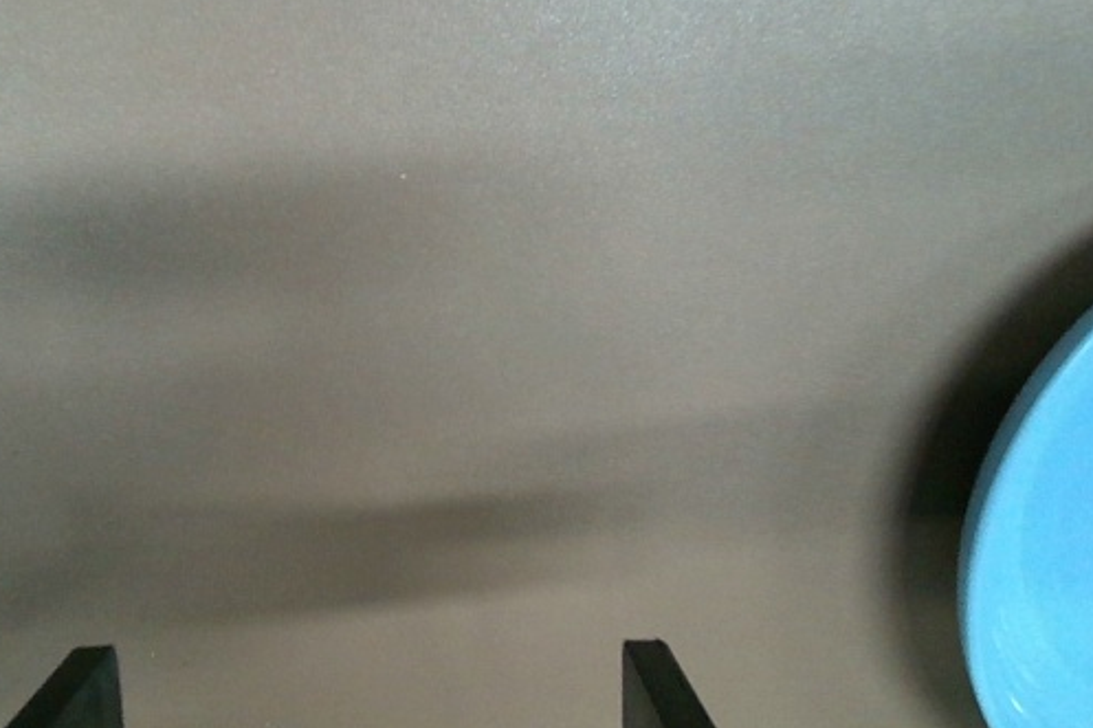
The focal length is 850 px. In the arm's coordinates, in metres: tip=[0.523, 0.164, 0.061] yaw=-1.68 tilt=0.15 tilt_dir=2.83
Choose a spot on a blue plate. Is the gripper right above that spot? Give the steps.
Blue plate: at (1047, 522)
Going straight down, the gripper lands at: (393, 504)
Error right in the image ≈ 0.169 m
Error up in the image ≈ -0.003 m
Image right, in the arm's axes = (cos(yaw), sin(yaw)) = (cos(-1.68), sin(-1.68)) = (-0.109, -0.994)
Image up, in the arm's axes = (-sin(yaw), cos(yaw)) = (0.994, -0.109)
Move = error right × image right + error up × image up = 0.169 × (-0.109, -0.994) + (-0.003) × (0.994, -0.109) = (-0.021, -0.168) m
New position = tip + move = (0.523, 0.164) + (-0.021, -0.168) = (0.502, -0.004) m
Distance to move = √((-0.021)² + (-0.168)²) = 0.169 m
Lined up (within 0.02 m)? 0.169 ≥ 0.02, so no
